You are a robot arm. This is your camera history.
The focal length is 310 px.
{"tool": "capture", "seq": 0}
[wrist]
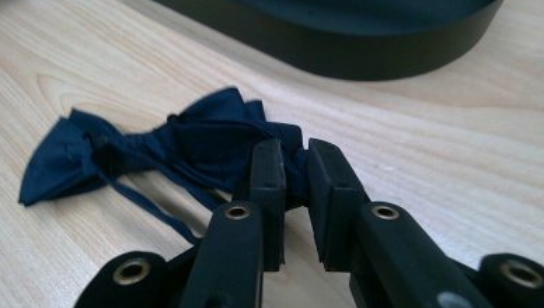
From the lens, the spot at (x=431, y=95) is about 0.151 m away.
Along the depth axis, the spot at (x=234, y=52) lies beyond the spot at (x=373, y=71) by 0.030 m.
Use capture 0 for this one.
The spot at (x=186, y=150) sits 0.125 m from the camera.
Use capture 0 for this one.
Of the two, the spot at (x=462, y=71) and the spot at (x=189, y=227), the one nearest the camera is the spot at (x=189, y=227).
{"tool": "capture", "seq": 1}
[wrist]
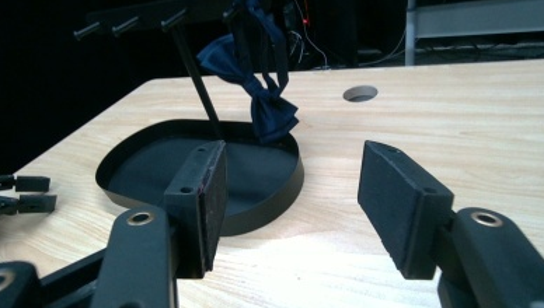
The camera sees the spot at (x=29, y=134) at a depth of 1.038 m.
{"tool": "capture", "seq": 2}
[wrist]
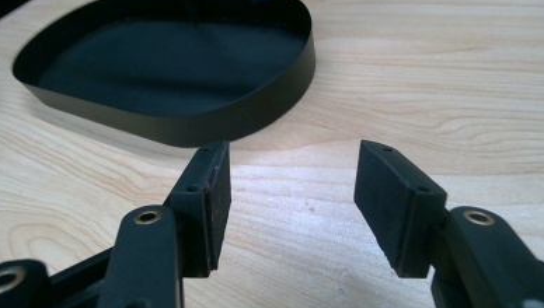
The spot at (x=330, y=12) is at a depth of 0.270 m.
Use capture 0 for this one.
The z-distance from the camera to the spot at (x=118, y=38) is 0.204 m.
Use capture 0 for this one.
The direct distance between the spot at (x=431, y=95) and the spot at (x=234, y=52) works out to 0.111 m.
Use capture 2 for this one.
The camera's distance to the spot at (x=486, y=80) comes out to 0.184 m.
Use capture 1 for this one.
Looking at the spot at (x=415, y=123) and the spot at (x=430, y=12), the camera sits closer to the spot at (x=415, y=123).
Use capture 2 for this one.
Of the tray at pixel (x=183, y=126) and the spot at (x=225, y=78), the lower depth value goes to the tray at pixel (x=183, y=126).
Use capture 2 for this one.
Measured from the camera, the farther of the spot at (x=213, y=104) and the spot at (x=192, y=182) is the spot at (x=213, y=104).
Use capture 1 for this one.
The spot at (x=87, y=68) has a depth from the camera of 1.217 m.
